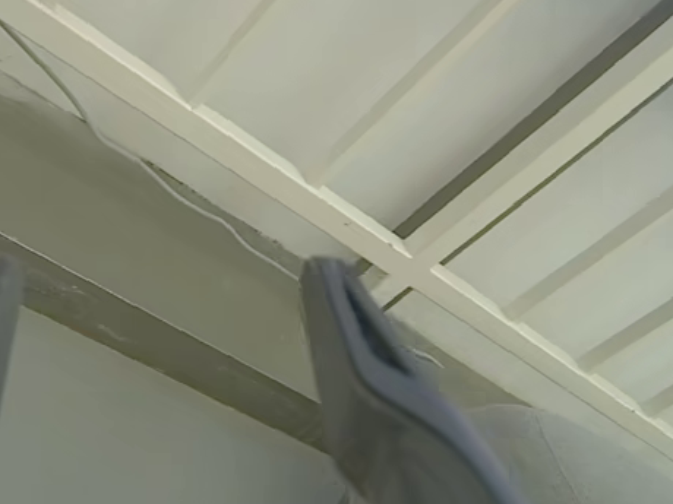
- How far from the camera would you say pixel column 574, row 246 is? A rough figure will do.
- about 1204 millimetres
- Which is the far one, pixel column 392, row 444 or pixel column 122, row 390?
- pixel column 122, row 390
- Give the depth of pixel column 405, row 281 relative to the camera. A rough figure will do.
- about 1001 millimetres
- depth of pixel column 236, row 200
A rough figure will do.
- about 1082 millimetres
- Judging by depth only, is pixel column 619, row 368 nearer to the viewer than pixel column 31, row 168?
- no
